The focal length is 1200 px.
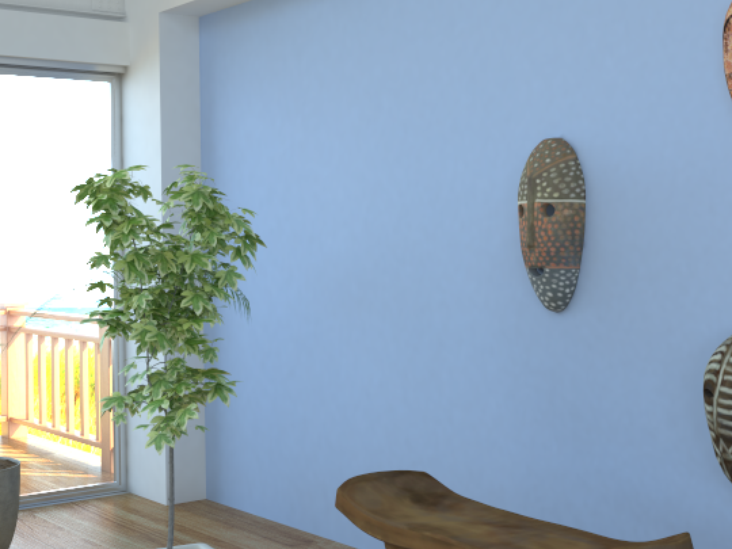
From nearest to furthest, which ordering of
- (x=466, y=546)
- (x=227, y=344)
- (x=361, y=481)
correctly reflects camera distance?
1. (x=466, y=546)
2. (x=361, y=481)
3. (x=227, y=344)

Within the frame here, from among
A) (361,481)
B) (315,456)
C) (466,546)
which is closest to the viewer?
(466,546)

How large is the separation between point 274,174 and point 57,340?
137 cm

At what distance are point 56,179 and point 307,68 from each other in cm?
146

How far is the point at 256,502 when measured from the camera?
519 cm

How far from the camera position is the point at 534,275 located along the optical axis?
3659mm

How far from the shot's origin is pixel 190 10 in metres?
5.32

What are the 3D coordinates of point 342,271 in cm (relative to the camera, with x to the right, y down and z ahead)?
(-9, -1, 463)

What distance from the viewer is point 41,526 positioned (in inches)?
200

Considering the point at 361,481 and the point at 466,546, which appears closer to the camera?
the point at 466,546

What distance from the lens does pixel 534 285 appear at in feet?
12.1

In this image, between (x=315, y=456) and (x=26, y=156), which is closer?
(x=315, y=456)

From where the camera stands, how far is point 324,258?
4.72m

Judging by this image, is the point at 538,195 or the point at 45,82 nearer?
the point at 538,195

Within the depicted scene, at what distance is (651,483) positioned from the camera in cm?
343

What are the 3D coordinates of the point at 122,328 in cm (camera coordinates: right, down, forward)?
(-69, 15, 346)

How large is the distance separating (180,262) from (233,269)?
23cm

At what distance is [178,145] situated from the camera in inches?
214

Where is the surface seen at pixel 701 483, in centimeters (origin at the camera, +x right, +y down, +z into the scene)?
(92, 57, 328)

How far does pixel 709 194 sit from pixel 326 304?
6.17 ft

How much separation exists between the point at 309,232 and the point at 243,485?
122cm

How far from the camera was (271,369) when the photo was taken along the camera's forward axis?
5.06m

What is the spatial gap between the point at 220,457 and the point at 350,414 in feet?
3.45
